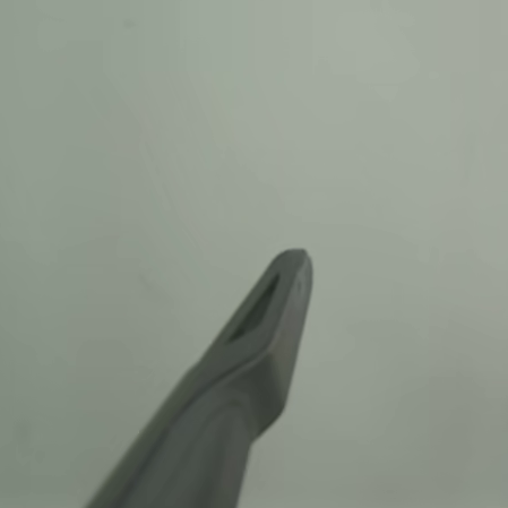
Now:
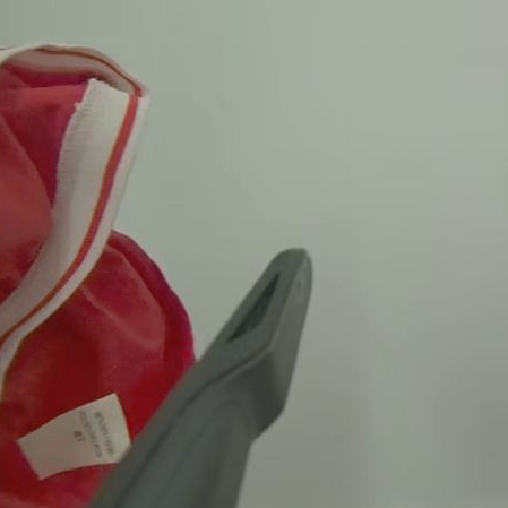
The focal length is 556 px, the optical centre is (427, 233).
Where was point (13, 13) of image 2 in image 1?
out of view
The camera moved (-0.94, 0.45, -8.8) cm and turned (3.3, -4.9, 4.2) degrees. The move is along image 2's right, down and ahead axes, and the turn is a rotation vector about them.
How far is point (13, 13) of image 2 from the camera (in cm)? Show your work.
In image 1: out of view, so can't triangulate
Depth by eye: about 57.1 cm
